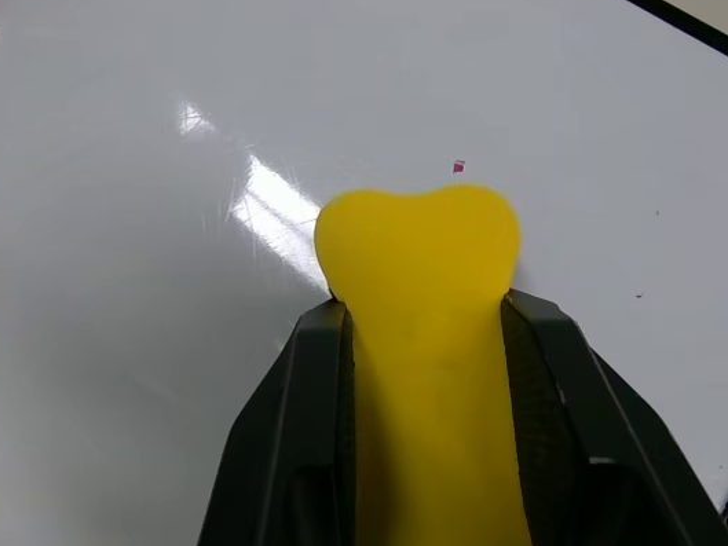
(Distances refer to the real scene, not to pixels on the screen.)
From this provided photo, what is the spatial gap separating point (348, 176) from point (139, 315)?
5.6cm

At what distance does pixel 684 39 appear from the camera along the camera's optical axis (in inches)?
4.91

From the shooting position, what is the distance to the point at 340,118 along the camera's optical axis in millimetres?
127

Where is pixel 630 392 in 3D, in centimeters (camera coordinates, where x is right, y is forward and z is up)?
(3.4, 6.8, -1.5)

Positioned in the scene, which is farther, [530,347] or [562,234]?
[562,234]

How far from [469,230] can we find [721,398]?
0.064 meters

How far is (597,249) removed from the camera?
0.389 feet

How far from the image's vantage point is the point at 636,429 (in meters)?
0.064

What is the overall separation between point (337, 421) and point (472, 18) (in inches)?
4.16

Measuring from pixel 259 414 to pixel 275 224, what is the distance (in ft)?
0.205

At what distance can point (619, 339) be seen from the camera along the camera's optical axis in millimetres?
114

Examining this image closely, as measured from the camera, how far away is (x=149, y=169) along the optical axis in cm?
12.7

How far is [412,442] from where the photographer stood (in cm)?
9.0

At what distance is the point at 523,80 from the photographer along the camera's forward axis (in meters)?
0.126

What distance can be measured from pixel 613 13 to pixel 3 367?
162 millimetres

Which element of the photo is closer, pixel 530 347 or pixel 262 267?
pixel 530 347

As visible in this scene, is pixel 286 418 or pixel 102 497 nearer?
pixel 286 418

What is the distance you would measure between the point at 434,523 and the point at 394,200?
5.5 cm

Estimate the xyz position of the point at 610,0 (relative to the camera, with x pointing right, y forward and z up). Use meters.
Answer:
(0.059, 0.127, 0.065)

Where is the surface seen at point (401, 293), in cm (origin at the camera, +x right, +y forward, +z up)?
(0.7, 9.6, -0.4)

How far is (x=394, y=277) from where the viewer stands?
0.097 meters
